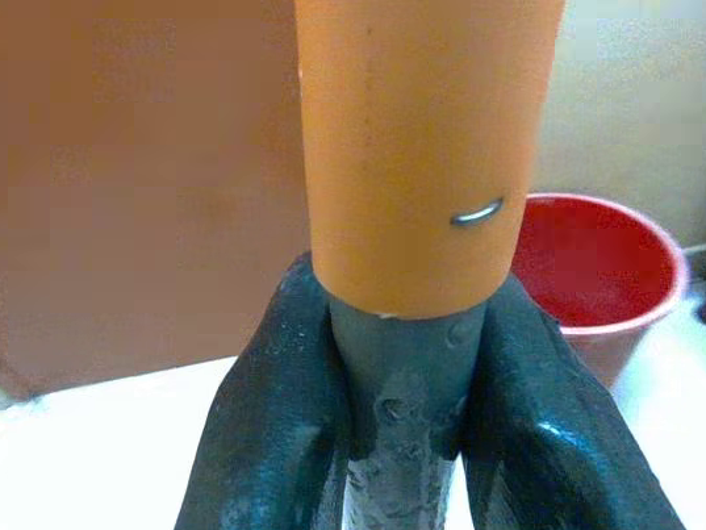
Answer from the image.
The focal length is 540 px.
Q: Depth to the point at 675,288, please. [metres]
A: 0.691 m
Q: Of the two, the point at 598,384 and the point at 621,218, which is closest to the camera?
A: the point at 598,384
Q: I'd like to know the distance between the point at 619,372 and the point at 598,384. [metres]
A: 0.838 m
